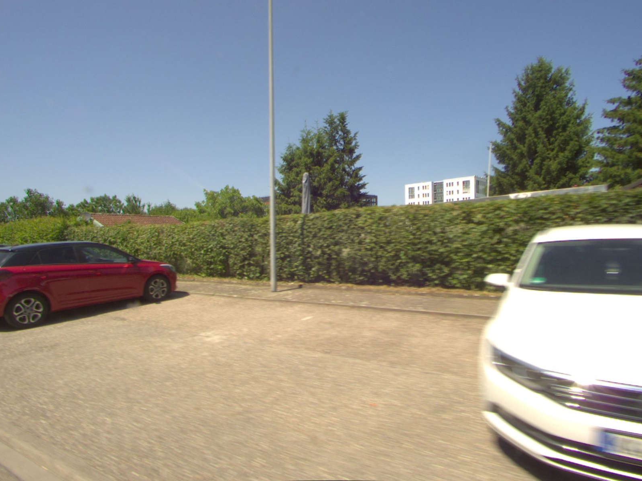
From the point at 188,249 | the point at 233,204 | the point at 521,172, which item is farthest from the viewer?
the point at 233,204

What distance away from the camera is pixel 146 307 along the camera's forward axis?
8.54m

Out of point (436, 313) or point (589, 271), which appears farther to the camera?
point (436, 313)

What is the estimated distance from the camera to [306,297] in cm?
861

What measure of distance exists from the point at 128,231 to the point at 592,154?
25333 mm

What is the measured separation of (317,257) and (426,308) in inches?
158

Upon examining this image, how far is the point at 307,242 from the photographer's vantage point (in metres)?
10.4

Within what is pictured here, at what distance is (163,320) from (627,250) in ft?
22.5

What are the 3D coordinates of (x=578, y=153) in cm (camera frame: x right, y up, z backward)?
(1637, 533, -2472)

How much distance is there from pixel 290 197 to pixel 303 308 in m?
26.5

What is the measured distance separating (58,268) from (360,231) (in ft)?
20.6

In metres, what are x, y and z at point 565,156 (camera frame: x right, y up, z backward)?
(14.96, 4.98, -23.83)

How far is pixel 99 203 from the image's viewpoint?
3909cm

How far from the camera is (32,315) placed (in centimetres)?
754

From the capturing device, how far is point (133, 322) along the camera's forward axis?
7.17 metres

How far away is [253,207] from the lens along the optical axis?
46810mm

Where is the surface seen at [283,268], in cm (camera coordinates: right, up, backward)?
(-106, -77, -1117)

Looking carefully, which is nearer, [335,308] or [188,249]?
[335,308]

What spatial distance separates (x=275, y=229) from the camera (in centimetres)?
974

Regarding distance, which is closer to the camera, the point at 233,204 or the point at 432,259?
the point at 432,259

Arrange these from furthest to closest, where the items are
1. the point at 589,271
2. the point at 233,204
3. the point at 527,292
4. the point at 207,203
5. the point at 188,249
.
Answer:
1. the point at 207,203
2. the point at 233,204
3. the point at 188,249
4. the point at 589,271
5. the point at 527,292

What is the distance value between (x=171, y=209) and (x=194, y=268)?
18.0 meters

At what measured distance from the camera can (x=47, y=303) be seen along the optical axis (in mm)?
7522
